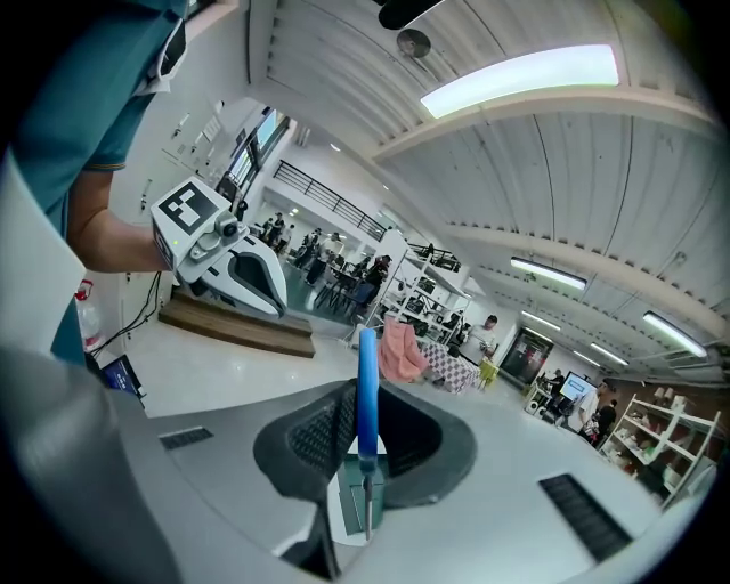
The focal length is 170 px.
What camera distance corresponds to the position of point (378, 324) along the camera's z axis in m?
3.416

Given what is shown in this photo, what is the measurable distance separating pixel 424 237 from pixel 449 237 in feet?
23.120

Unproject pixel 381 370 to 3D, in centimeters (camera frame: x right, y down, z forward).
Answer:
(18.2, 102.3, 223.6)

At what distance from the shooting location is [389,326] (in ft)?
8.303

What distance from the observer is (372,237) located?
9207mm

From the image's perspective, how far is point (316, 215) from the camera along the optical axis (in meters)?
7.640

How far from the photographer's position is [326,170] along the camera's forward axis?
7024mm

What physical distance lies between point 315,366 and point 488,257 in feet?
13.969

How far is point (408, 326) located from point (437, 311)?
131.3cm

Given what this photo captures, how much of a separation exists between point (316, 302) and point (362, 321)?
42.80 inches

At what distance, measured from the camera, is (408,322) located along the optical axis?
334.2 cm

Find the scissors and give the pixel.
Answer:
[365, 378]

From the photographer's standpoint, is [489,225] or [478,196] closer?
[478,196]

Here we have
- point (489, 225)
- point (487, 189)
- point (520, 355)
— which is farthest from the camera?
point (520, 355)

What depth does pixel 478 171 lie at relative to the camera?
162.6 cm

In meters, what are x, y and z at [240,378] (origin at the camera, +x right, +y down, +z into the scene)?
(-1.169, 0.759, 1.272)

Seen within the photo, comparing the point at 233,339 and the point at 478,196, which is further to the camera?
the point at 478,196

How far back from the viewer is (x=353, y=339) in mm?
3094
